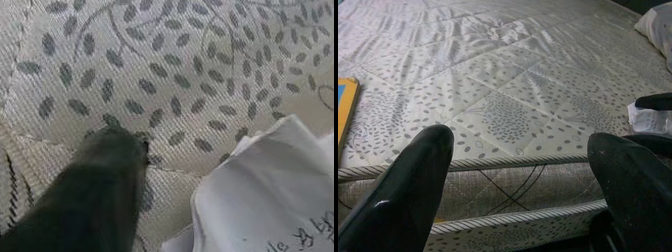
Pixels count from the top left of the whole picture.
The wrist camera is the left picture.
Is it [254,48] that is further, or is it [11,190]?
[254,48]

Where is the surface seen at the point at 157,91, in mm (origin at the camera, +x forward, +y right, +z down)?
(108, -2, -9)

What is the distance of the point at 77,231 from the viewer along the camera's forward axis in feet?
0.210

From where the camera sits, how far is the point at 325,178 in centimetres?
8.2

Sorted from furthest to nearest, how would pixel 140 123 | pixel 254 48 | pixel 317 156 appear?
1. pixel 254 48
2. pixel 140 123
3. pixel 317 156

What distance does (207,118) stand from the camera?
112mm

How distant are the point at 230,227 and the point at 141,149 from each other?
0.087 feet

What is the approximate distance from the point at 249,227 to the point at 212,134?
0.099 ft

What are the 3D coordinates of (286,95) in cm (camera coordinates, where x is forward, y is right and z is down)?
(12.5, 3.7, -1.0)

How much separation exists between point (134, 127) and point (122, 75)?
1.3 cm

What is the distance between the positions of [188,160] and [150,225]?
1.9 cm

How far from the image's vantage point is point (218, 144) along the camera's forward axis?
0.365 feet

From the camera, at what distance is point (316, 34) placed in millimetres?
138

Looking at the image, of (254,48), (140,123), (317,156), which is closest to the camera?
(317,156)

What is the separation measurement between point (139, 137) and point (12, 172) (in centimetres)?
2.8

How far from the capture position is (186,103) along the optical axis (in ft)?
0.363

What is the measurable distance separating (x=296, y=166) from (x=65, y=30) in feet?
0.205

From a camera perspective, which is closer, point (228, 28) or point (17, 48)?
point (17, 48)

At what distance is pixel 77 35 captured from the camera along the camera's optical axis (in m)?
0.104

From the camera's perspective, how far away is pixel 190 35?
0.382 ft

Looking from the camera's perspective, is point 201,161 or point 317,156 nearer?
point 317,156

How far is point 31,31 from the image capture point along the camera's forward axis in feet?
0.330

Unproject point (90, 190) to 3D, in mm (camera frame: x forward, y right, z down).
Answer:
(74, -13, 11)
